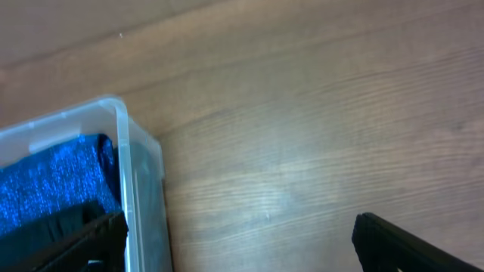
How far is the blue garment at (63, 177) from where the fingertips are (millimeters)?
313mm

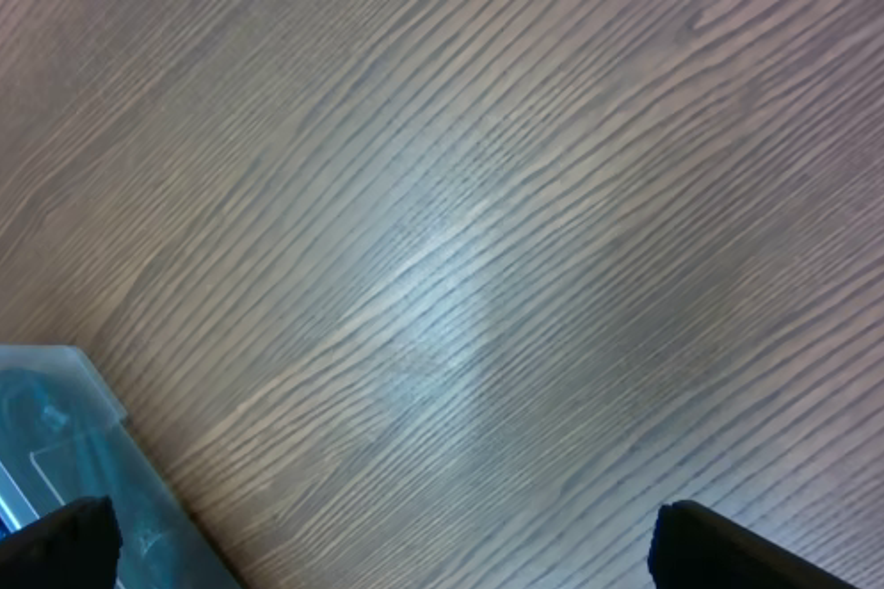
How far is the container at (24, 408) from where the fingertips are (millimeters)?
331mm

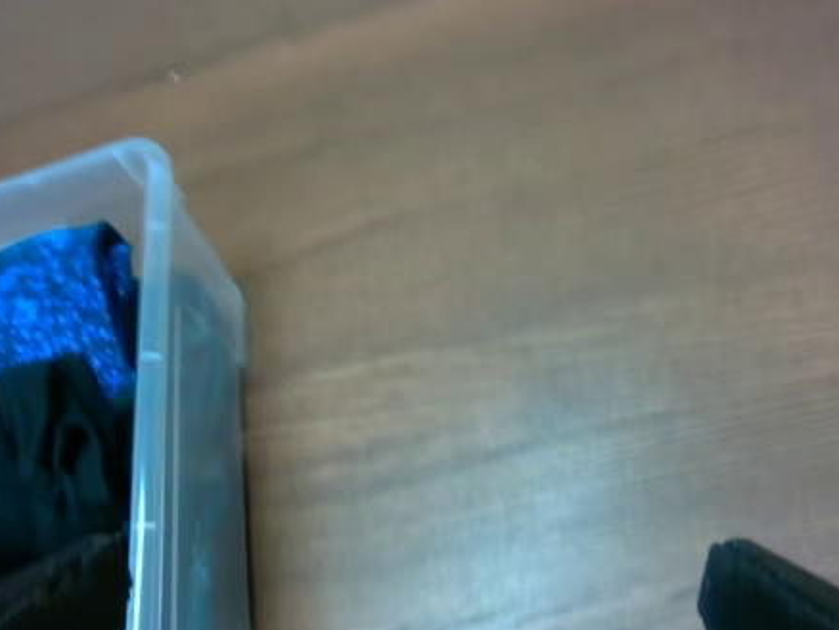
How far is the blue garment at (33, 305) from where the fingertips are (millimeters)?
326mm

